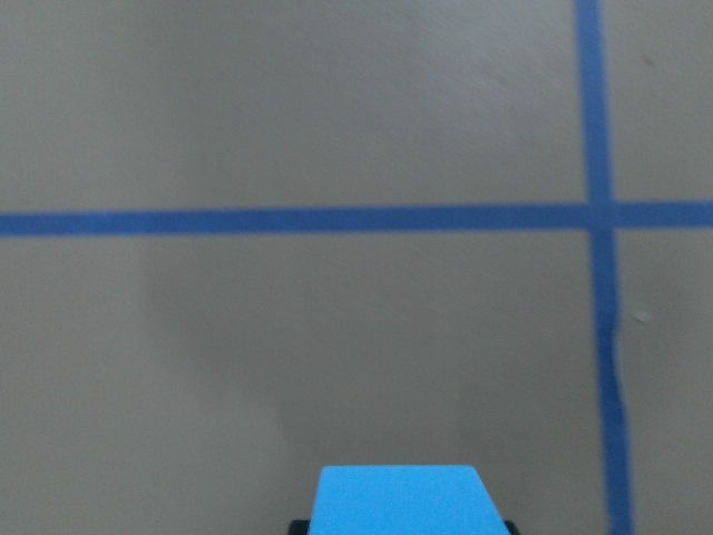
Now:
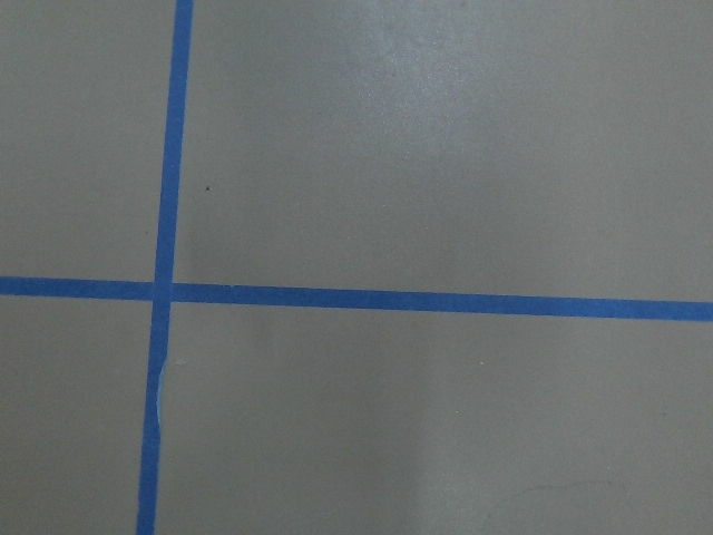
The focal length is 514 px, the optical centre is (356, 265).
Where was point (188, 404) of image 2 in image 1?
[658, 372]
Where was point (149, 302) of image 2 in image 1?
[584, 231]
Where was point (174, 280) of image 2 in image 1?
[615, 200]
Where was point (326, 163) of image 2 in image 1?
out of view
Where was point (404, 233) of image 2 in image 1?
out of view
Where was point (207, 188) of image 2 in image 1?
[656, 67]
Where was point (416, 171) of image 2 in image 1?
out of view
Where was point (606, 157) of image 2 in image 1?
out of view
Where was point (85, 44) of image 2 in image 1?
out of view
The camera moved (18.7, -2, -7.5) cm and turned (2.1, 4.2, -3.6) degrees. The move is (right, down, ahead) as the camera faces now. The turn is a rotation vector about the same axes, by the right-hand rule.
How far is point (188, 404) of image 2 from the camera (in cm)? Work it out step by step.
Same point in image 1: (658, 372)
Lens distortion: small
Corrected for the turn = (658, 372) rotated by (-2.1, -4.2, 3.6) degrees = (604, 404)
Shift in x = 604 - 188 = 416 px
Pixels from centre = 604 - 356 = 248 px
Depth = (focal length · move right - pixels from centre · move ahead) / shift = (514 · 18.7 - 248 · (-7.5)) / 416 = (9611.8 - (-1860)) / 416 = 11471.8 / 416 = 27.6 cm
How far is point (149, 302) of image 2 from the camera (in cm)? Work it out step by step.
Same point in image 1: (584, 231)
Lens distortion: small
Corrected for the turn = (584, 231) rotated by (-2.1, -4.2, 3.6) degrees = (541, 263)
Shift in x = 541 - 149 = 392 px
Pixels from centre = 541 - 356 = 185 px
Depth = (focal length · move right - pixels from centre · move ahead) / shift = (514 · 18.7 - 185 · (-7.5)) / 392 = (9611.8 - (-1387.5)) / 392 = 10999.3 / 392 = 28.1 cm
